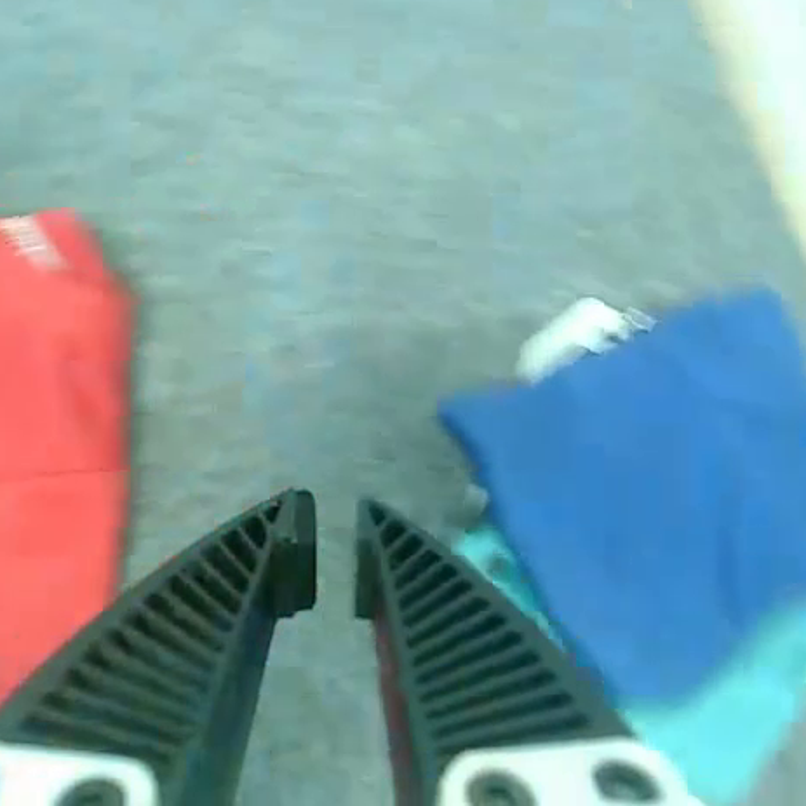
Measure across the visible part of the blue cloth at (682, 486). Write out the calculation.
Physical size ≈ 12.2 cm
Edge pixels: (599, 356), (764, 615)
Size in the image = √((764 − 599)² + (615 − 356)²) = 307 px
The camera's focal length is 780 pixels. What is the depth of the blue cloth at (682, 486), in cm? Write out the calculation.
Distance from the camera = focal length × physical size / size in the image = 780 × 12.2 / 307 = 31.0 cm
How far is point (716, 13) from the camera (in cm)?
54.1
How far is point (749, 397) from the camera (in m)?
0.346
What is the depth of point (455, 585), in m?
0.107
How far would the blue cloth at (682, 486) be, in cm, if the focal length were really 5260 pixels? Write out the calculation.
Distance from the camera = focal length × physical size / size in the image = 5260 × 12.2 / 307 = 209.0 cm
